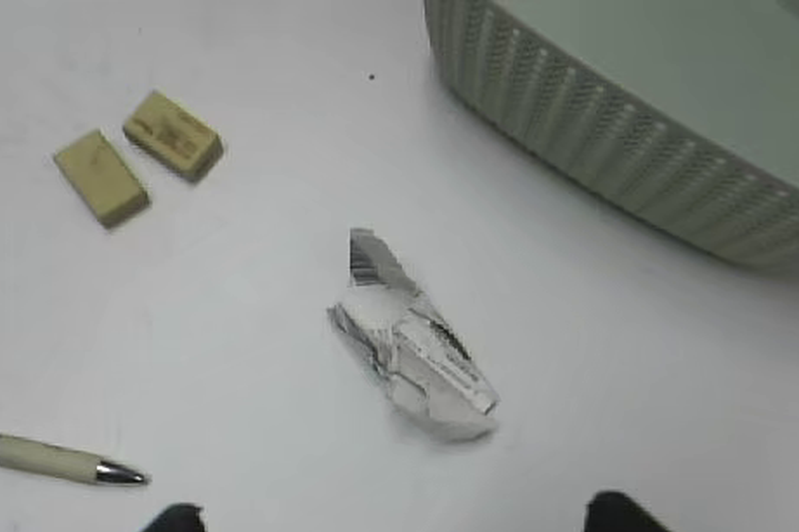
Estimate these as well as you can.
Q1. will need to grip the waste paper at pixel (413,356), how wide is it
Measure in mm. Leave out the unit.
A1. 35

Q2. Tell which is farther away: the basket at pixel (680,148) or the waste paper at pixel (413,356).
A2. waste paper

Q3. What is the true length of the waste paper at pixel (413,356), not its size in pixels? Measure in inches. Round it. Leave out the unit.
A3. 3

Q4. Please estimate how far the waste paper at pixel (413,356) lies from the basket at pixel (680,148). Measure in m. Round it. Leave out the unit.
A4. 0.12

